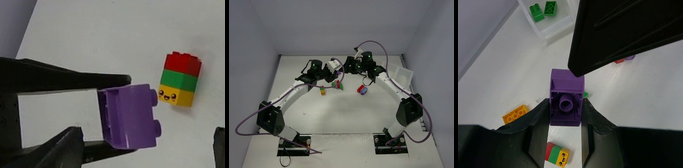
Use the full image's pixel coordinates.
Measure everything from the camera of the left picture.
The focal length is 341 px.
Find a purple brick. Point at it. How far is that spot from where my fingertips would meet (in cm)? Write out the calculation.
Where the fingertips would meet: pixel (147, 134), depth ~ 14.9 cm
Purple brick: pixel (130, 116), depth ~ 16.9 cm
Forward = object depth - fingertip depth = 16.9 - 14.9 = 2.0 cm
Right of the fingertips ~ -0.8 cm
Down from the fingertips ~ -0.6 cm
Total distance = sqrt(forward**2 + right**2 + down**2) = sqrt(2.0**2 + (-0.8)**2 + (-0.6)**2) = 2.2 cm
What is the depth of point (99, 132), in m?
0.512
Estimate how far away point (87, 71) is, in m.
0.549
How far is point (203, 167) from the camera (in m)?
0.394
